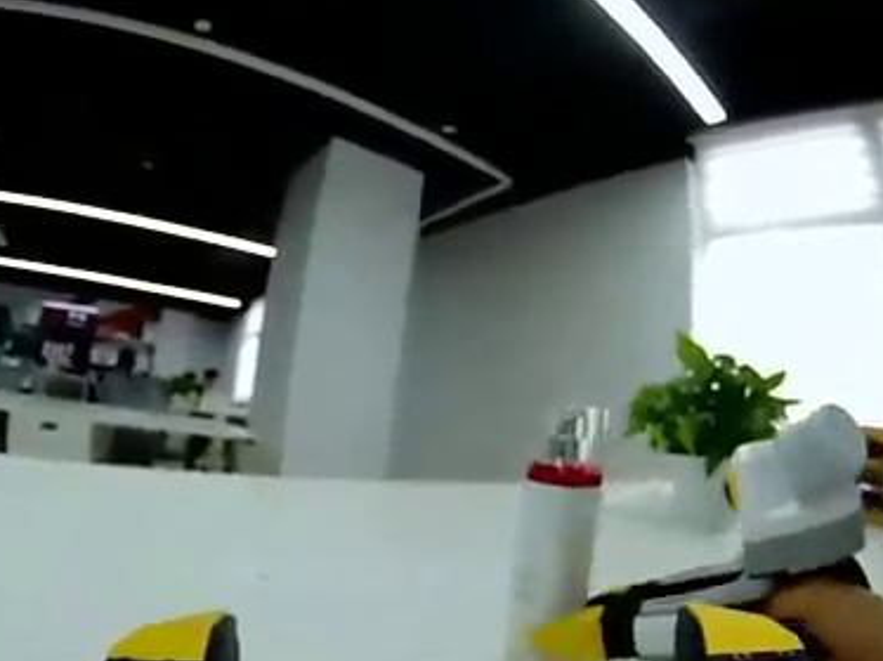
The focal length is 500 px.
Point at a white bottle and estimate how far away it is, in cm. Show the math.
Position in the image: (553, 525)
Edge pixels: (516, 534), (594, 545)
Size in pixels = √((594 - 516)² + (545 - 534)²) = 79 px
True size ≈ 4.6 cm
Distance = focal length · true size / size in pixels = 500 · 4.6 / 79 = 29.1 cm
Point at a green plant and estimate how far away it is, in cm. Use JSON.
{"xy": [716, 407], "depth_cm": 86.3}
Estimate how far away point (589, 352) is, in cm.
282.1
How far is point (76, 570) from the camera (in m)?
0.29
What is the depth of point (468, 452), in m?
3.47
